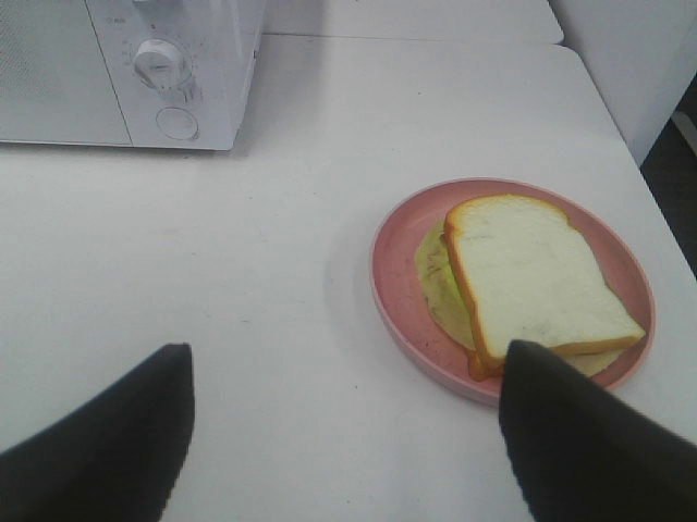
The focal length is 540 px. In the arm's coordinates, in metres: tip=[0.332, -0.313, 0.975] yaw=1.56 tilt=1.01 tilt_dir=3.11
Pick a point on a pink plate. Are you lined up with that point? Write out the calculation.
Pink plate: at (394, 295)
Where the gripper would land, going straight down: below the picture
Offset right in the picture ≈ 0.051 m
Offset up in the picture ≈ 0.172 m
Picture right, in the arm's axes = (cos(yaw), sin(yaw)) = (cos(1.56), sin(1.56)) = (0.011, 1.000)
Picture up, in the arm's axes = (-sin(yaw), cos(yaw)) = (-1.000, 0.011)
Move = offset right · picture right + offset up · picture up = 0.051 · (0.011, 1.000) + 0.172 · (-1.000, 0.011) = (-0.171, 0.053) m
Target = tip + move = (0.332, -0.313) + (-0.171, 0.053) = (0.161, -0.260) m
Distance to move = √((-0.171)² + 0.053²) = 0.179 m
Lined up (within 0.02 m)? 0.179 ≥ 0.02, so no
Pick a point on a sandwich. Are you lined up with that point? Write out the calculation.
Sandwich: at (534, 281)
Where the gripper would land, going straight down: below the picture
Offset right in the picture ≈ 0.142 m
Offset up in the picture ≈ 0.158 m
Picture right, in the arm's axes = (cos(yaw), sin(yaw)) = (cos(1.56), sin(1.56)) = (0.011, 1.000)
Picture up, in the arm's axes = (-sin(yaw), cos(yaw)) = (-1.000, 0.011)
Move = offset right · picture right + offset up · picture up = 0.142 · (0.011, 1.000) + 0.158 · (-1.000, 0.011) = (-0.156, 0.144) m
Target = tip + move = (0.332, -0.313) + (-0.156, 0.144) = (0.176, -0.169) m
Distance to move = √((-0.156)² + 0.144²) = 0.212 m
Lined up (within 0.02 m)? 0.212 ≥ 0.02, so no
